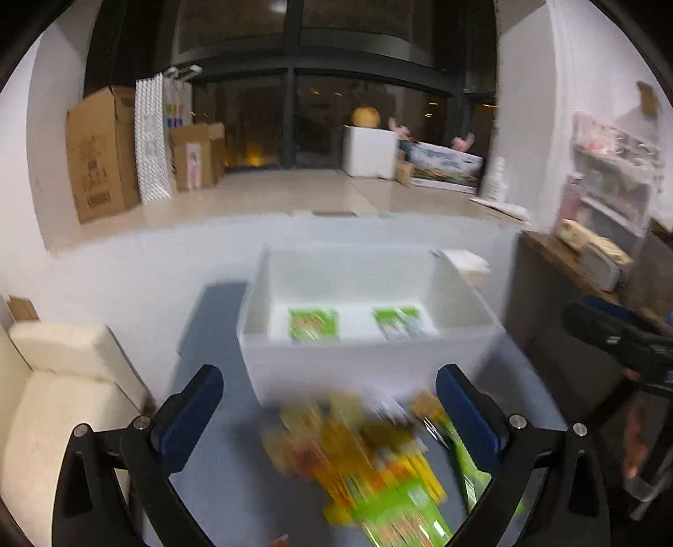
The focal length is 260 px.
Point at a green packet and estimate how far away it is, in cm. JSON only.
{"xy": [307, 323], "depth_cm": 40.3}
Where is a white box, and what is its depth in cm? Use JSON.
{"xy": [356, 280], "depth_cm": 43.5}
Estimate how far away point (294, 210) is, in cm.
50.9
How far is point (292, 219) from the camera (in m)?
0.50
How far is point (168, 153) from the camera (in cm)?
57.5
